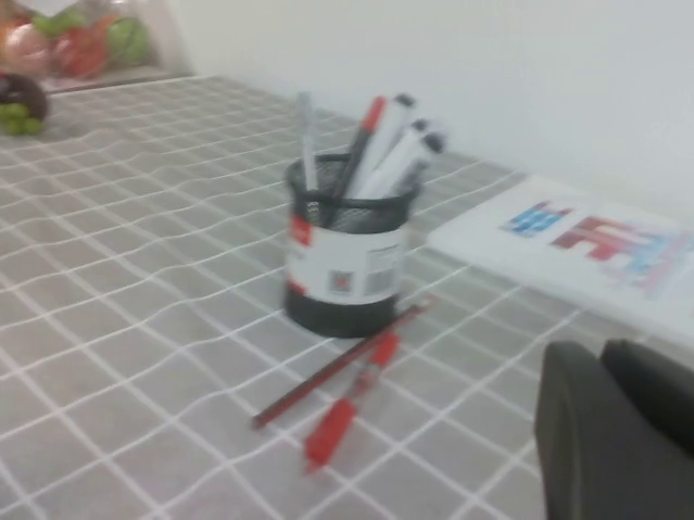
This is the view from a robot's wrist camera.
Q1. Where along the depth axis is the point at (x=438, y=448), counting from the camera in cm? Just the number.
A1. 36.5

Q2. I'm trying to figure out if the point at (x=443, y=372) or the point at (x=325, y=85) is closer to the camera. Which?
A2. point at (x=443, y=372)

Q3. Tell me: the holder at pixel (x=345, y=261) or the point at (x=80, y=24), which is nearer the camera?
A3. holder at pixel (x=345, y=261)

